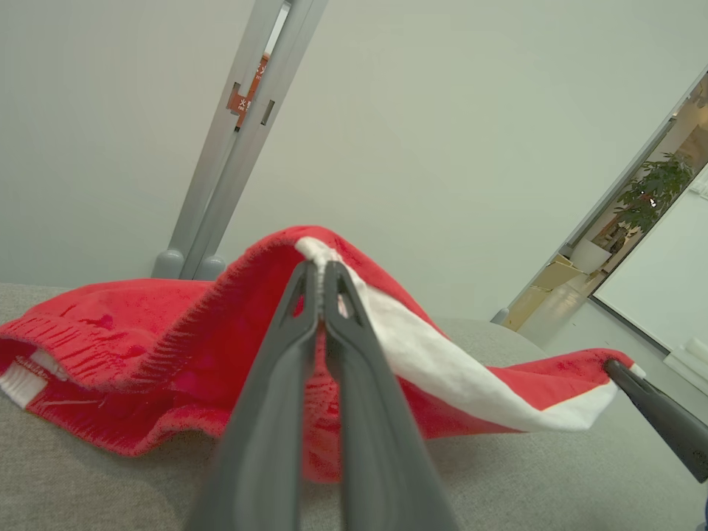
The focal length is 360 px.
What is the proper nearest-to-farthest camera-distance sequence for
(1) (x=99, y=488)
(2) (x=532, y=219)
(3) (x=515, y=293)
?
(1) (x=99, y=488), (2) (x=532, y=219), (3) (x=515, y=293)

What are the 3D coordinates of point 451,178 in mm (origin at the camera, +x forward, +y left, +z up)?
(736, -194, 176)

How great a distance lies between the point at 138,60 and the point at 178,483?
0.43m

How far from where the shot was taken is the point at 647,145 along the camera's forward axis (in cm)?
99.8

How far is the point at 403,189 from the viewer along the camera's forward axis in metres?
0.69

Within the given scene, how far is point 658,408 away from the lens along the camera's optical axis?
0.850ft

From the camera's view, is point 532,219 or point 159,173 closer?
point 159,173

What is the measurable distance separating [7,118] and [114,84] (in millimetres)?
123

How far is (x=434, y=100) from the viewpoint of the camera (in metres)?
0.61

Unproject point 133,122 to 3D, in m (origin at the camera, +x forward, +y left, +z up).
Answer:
(0.405, 0.271, 0.178)

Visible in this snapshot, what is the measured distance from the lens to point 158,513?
14.6 cm

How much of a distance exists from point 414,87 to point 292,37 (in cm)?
21.6

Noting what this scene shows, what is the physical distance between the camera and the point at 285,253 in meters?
0.11

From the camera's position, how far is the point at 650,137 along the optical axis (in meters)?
0.99

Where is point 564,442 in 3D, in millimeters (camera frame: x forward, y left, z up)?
(406, -222, -187)

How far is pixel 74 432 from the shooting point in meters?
0.15

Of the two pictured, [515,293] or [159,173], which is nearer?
[159,173]

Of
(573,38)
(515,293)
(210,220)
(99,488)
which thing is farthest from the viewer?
(515,293)

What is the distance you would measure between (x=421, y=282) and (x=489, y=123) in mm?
379

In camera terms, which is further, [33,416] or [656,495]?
[656,495]

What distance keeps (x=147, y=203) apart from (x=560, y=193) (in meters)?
0.94

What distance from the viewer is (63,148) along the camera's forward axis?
38.3 centimetres

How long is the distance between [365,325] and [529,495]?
297 millimetres
